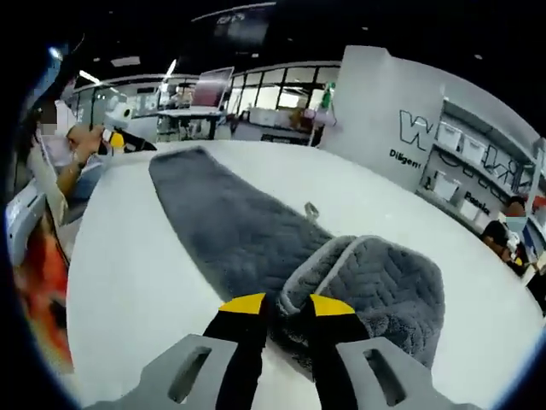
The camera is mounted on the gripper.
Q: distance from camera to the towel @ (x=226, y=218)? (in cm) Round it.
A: 23 cm
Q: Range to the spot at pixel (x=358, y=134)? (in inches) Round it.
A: 94 in
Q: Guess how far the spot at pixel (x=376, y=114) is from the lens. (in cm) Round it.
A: 211 cm
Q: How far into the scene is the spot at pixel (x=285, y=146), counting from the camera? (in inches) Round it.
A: 37 in
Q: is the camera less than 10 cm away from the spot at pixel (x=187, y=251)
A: no
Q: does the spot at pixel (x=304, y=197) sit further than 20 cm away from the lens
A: yes
